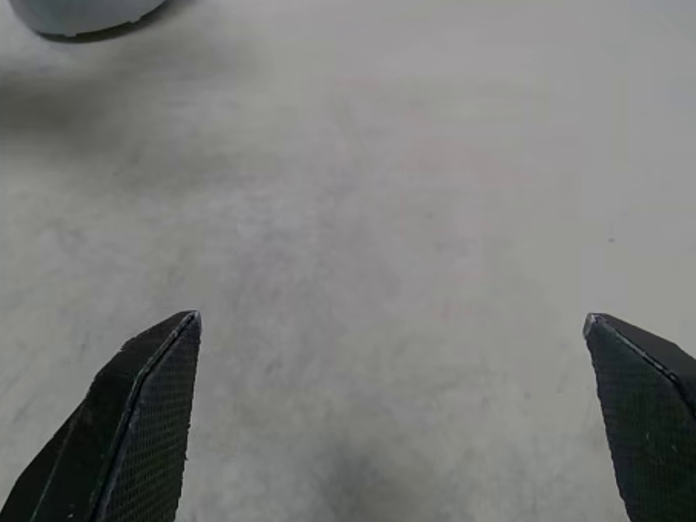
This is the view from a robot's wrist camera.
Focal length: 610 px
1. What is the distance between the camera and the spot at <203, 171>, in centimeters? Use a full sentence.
The spot at <203, 171> has a depth from the camera of 22 centimeters.
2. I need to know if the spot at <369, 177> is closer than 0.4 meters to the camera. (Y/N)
Y
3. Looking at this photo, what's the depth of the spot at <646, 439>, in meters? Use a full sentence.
The distance from the camera to the spot at <646, 439> is 0.08 meters.
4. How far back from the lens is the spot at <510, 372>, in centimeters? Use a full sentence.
The range from the camera to the spot at <510, 372> is 16 centimeters.
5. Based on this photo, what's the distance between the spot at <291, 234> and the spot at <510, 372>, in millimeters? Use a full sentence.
The estimated distance from the spot at <510, 372> to the spot at <291, 234> is 83 millimeters.
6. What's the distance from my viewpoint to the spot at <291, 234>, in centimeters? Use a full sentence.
The distance from the camera to the spot at <291, 234> is 20 centimeters.
